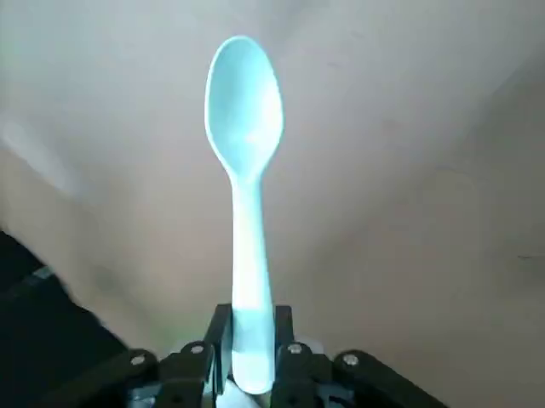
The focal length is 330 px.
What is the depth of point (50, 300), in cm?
83.2
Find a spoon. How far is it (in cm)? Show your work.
Location: (243, 102)
Edges: (238, 37), (263, 393)
Size in pixels = √((263 - 238)² + (393 - 37)²) = 357 px
True size ≈ 14.9 cm
Distance from the camera = focal length × true size / size in pixels = 330 × 14.9 / 357 = 13.8 cm
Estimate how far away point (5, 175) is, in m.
0.608
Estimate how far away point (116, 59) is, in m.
0.362
